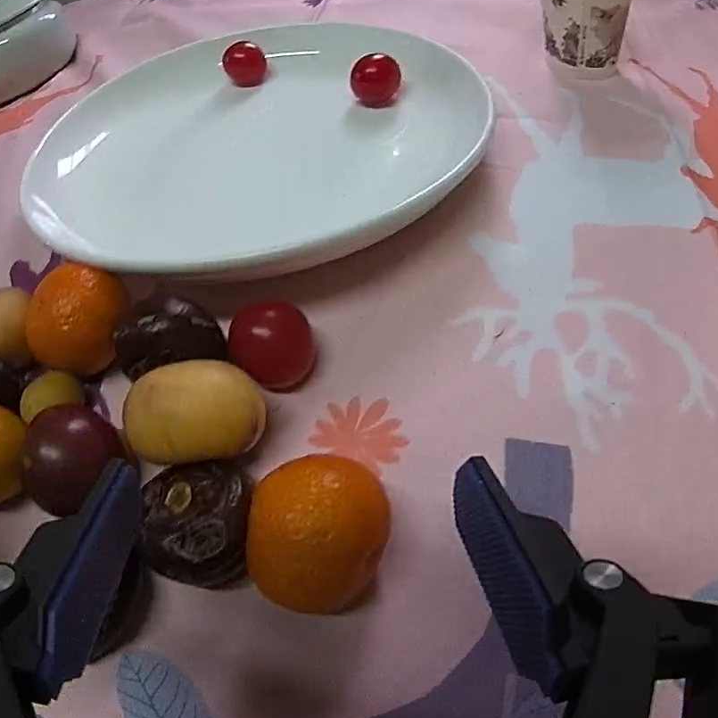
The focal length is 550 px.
Horizontal position check: is the orange at (319, 518) right or left of the dark fruit at (196, 507) in the image?
right
in this photo, which way does the orange at (319, 518) have to slide to end up at the white oval plate at (171, 172): right or left?
left
Is the orange at (319, 518) under 5 centimeters across? True or false?
True
Image question: is the white oval plate at (171, 172) up or down from the dark fruit at (196, 507)?
up
Destination is the dark fruit at (196, 507). Moving the white oval plate at (171, 172) there: closer to the camera or farther from the camera?
closer
To get the white oval plate at (171, 172) over to the orange at (319, 518), would it have to move closer to the camera or farther from the camera?
closer
